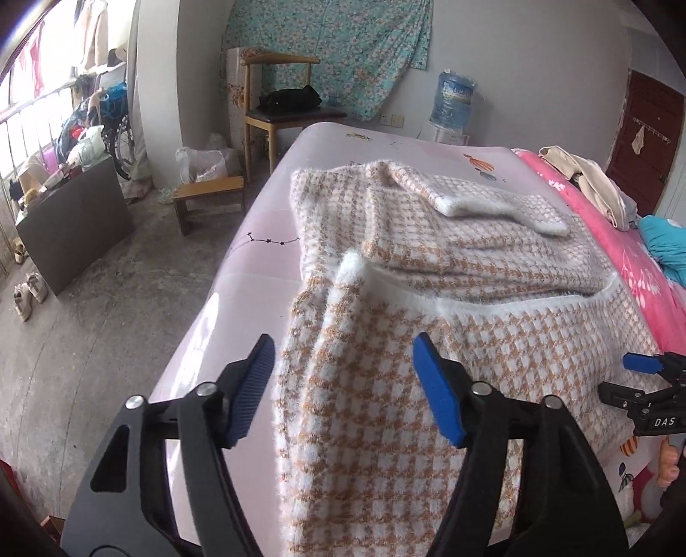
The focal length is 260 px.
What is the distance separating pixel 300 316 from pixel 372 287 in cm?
4.8

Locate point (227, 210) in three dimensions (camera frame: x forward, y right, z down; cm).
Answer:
(101.3, -49.6, -26.6)

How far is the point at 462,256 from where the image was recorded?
0.198 metres

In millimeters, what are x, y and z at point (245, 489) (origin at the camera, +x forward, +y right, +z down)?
(103, -56, 122)

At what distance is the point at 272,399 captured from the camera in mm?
130

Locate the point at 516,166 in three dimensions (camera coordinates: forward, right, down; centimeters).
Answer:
(52.1, 43.1, -27.0)

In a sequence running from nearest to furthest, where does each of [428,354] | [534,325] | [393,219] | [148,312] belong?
[428,354] → [534,325] → [393,219] → [148,312]

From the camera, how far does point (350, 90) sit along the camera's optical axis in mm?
1455

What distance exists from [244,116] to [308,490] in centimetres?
141.4

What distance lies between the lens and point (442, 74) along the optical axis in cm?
126.1

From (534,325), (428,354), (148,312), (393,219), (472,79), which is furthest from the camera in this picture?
(472,79)

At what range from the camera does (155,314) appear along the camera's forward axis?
69.2cm

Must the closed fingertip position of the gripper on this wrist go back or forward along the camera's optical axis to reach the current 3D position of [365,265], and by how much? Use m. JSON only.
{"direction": "forward", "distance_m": 0.035}

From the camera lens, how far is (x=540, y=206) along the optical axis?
0.976 ft

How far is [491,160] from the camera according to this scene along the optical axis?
0.550 metres

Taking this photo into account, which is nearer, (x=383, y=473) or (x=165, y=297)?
(x=383, y=473)

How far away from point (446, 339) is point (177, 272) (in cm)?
95.5

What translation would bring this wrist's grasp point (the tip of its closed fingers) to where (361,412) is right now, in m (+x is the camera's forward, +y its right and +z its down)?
(-0.004, 0.009, 0.040)

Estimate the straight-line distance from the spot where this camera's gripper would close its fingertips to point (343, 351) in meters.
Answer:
0.010

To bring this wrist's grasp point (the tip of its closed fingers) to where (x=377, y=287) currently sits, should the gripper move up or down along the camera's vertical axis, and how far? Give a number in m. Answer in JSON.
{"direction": "up", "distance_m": 0.026}

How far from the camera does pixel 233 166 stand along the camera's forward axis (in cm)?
134.8

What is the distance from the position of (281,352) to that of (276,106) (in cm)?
121.0

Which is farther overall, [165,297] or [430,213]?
[165,297]

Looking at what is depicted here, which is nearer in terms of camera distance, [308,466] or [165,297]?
[308,466]

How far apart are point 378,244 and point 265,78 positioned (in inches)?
70.08

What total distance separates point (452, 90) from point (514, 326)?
1.716 metres

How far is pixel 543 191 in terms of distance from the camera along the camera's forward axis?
0.435 meters
